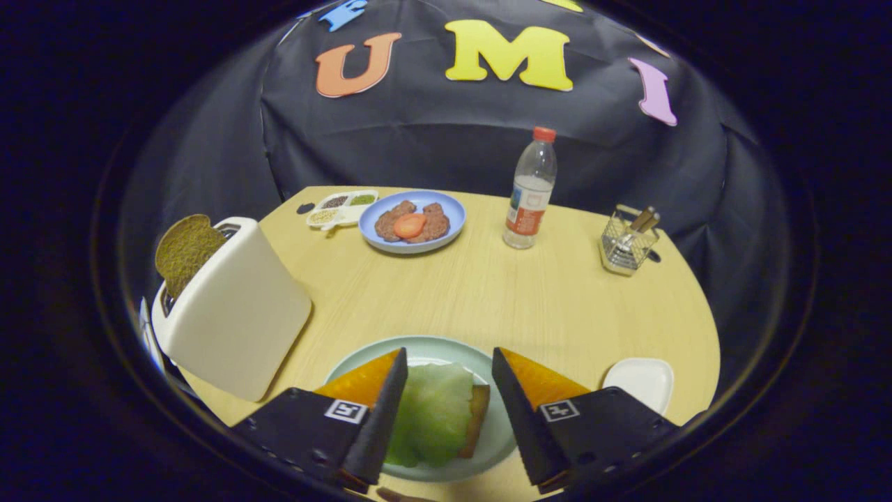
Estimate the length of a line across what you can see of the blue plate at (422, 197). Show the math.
Physical size ≈ 20.9 cm
Edges: (359, 226), (465, 217)
Size in the image = √((465 − 359)² + (226 − 217)²) = 106 px
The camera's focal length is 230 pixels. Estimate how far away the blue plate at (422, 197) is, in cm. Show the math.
Distance from the camera = focal length × physical size / size in the image = 230 × 20.9 / 106 = 45.3 cm
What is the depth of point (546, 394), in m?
0.077
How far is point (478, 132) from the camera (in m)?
0.536
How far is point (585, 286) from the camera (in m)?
0.316
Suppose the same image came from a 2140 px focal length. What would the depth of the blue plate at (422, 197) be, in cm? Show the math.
Distance from the camera = focal length × physical size / size in the image = 2140 × 20.9 / 106 = 421.9 cm
